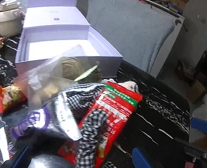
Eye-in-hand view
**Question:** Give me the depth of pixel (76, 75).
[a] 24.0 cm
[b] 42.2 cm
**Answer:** a

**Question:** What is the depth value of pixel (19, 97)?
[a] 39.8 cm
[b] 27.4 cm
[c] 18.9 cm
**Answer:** c

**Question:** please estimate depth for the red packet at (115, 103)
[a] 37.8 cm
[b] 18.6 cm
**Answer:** b

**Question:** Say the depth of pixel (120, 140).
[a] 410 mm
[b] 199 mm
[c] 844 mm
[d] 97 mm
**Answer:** b

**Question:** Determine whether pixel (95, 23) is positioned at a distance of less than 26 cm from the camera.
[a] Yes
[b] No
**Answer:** b

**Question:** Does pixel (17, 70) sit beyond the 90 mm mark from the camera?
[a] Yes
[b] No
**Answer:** a

